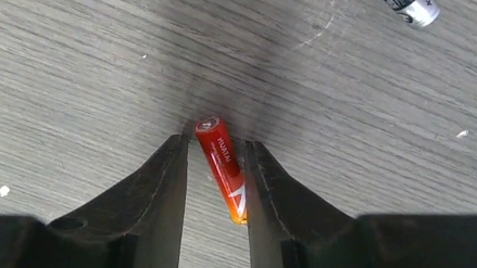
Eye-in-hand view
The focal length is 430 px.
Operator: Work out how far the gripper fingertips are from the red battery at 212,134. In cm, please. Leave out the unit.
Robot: 1.1
